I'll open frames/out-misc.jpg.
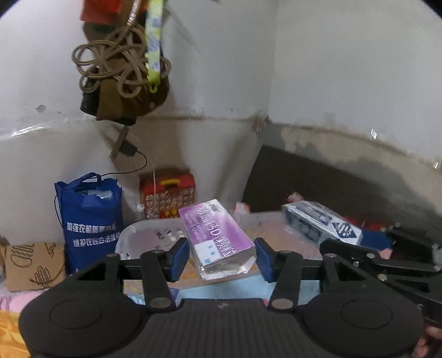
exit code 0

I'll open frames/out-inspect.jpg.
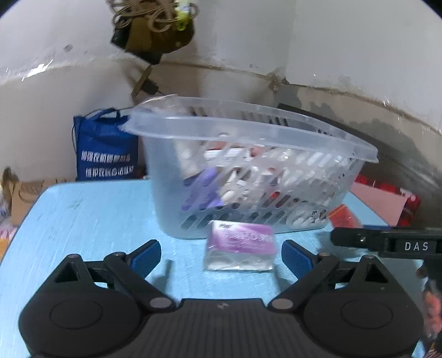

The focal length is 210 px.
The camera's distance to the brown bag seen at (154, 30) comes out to 43.4cm.
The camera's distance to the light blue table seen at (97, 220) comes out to 21.6cm.
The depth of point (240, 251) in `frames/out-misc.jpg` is 12.8cm.
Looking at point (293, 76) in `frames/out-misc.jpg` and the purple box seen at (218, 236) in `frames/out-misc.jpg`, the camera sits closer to the purple box seen at (218, 236) in `frames/out-misc.jpg`.
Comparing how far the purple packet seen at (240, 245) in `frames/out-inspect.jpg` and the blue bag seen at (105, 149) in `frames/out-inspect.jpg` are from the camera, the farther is the blue bag.
